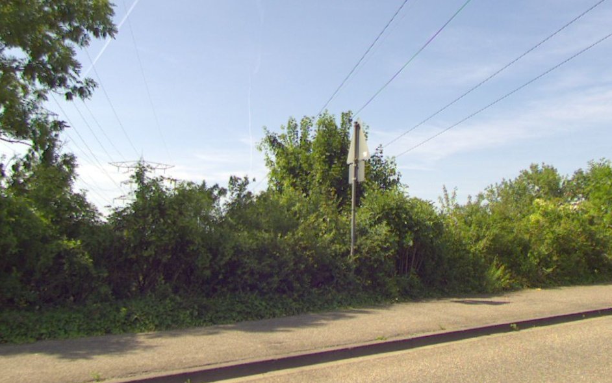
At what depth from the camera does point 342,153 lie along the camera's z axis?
23.8 meters

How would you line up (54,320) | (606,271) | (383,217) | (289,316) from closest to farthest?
(54,320), (289,316), (383,217), (606,271)

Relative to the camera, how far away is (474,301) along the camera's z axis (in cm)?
1137

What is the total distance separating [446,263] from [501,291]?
4.62ft

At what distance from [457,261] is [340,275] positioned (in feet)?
11.8

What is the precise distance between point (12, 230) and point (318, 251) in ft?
16.4

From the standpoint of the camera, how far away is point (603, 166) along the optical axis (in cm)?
2010

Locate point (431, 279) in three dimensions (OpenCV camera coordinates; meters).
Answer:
(2.40, 1.64, 12.63)

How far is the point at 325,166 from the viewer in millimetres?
22231

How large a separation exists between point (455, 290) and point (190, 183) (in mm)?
5934

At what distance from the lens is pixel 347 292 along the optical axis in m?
10.7

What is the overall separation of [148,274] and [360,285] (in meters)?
3.79

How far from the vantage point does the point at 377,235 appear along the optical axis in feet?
38.5

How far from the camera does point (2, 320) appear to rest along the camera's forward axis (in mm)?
6843

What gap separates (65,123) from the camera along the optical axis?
1319cm

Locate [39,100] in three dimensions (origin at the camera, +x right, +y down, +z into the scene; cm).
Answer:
(-543, -178, 1289)

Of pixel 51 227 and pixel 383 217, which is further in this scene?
pixel 383 217

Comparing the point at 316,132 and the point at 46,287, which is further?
the point at 316,132

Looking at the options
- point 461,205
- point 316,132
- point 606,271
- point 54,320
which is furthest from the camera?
point 316,132

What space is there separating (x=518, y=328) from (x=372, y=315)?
1988 mm

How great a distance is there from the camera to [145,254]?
8478mm

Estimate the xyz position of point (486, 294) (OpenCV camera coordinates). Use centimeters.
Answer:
(347, 191, 1266)

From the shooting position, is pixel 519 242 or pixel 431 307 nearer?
pixel 431 307
